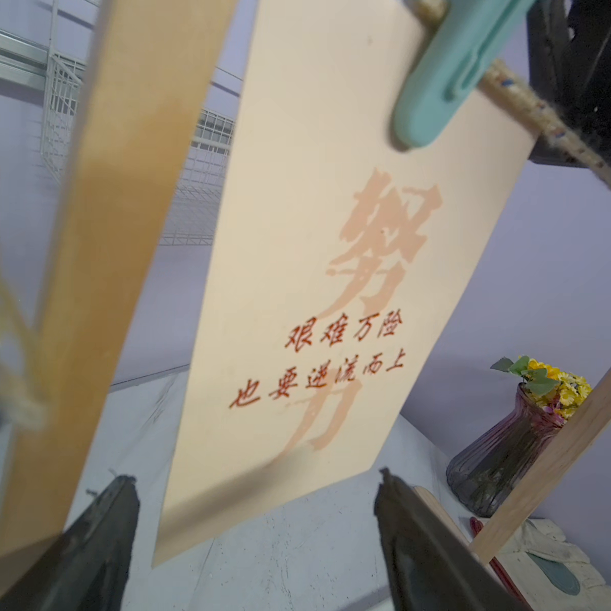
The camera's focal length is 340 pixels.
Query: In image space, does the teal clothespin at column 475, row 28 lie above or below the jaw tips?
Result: above
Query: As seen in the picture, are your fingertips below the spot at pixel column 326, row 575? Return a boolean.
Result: false
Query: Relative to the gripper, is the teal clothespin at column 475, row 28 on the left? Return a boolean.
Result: false
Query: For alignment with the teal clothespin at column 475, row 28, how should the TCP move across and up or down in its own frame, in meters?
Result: right by 0.050 m, then up by 0.105 m
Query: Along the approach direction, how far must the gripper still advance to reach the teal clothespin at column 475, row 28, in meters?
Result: approximately 0.036 m
